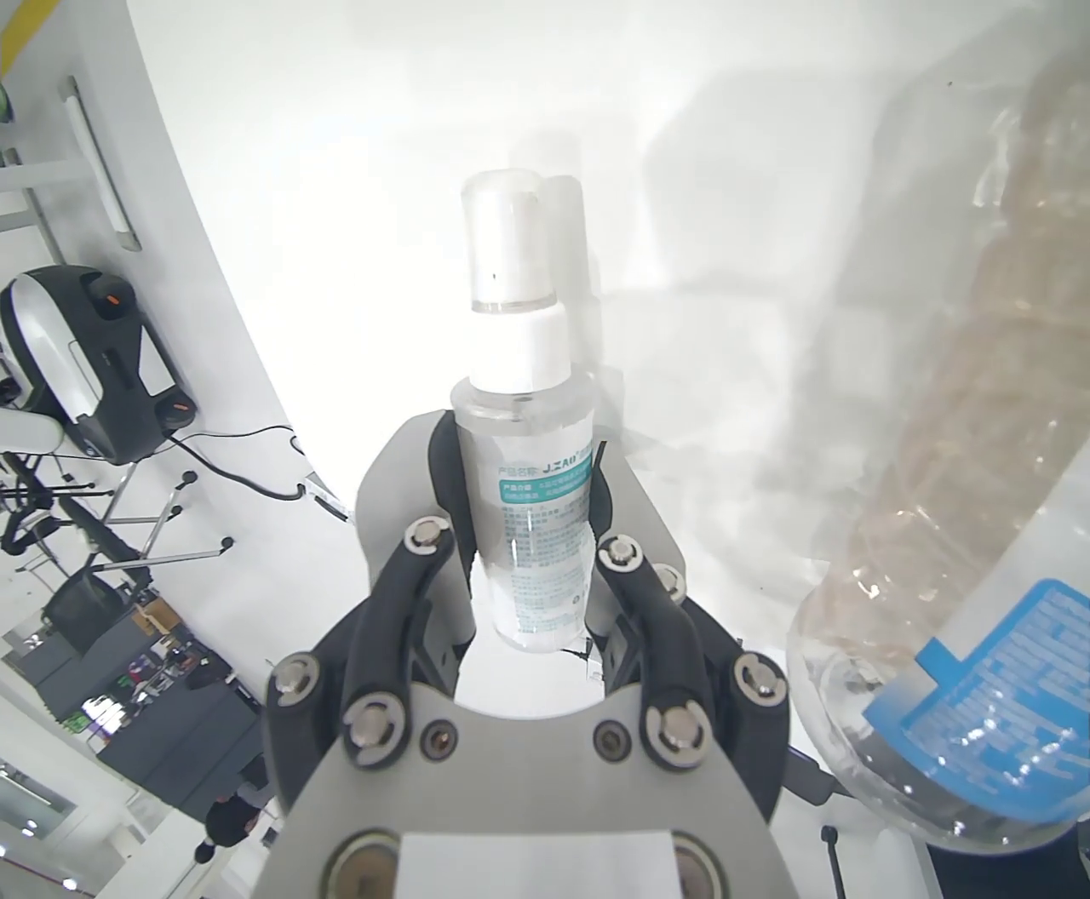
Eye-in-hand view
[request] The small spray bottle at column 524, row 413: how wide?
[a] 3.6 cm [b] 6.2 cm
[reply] a
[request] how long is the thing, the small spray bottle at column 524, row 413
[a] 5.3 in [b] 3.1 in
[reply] a
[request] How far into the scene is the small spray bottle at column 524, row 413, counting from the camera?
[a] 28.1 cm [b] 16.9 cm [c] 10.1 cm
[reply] c
